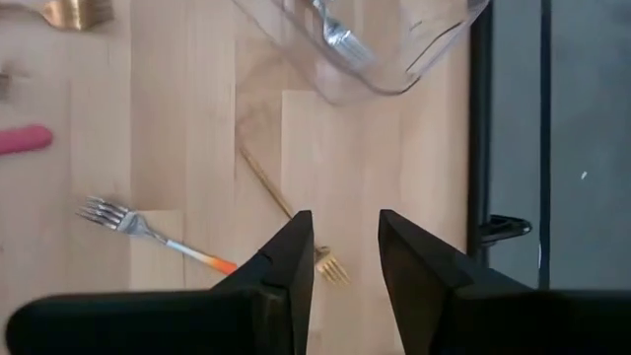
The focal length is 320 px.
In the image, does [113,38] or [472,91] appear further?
[472,91]

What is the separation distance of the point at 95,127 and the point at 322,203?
8.89 inches

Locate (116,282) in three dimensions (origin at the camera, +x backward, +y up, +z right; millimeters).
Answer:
(-288, -95, -179)

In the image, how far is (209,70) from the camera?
30.9 cm

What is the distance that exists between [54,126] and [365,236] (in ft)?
1.032

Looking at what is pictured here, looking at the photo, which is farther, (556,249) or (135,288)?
(556,249)

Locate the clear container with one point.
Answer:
(395,49)

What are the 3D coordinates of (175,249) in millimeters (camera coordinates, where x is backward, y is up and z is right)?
(-302, -68, -131)

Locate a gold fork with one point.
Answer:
[289,212]

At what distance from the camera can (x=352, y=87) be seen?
35.4 centimetres

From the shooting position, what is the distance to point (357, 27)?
13.95 inches

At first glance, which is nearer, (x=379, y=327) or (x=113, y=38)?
(x=113, y=38)

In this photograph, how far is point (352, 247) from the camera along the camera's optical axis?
0.358 meters

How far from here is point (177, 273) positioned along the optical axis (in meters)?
0.304

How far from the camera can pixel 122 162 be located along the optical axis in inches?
11.36

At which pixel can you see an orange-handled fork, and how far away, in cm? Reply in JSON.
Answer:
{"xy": [158, 237], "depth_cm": 29.8}

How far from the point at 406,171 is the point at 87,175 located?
32.4 centimetres

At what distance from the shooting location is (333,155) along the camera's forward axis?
0.349 m

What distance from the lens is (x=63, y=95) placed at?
0.899 ft

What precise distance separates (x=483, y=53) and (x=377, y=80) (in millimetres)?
147
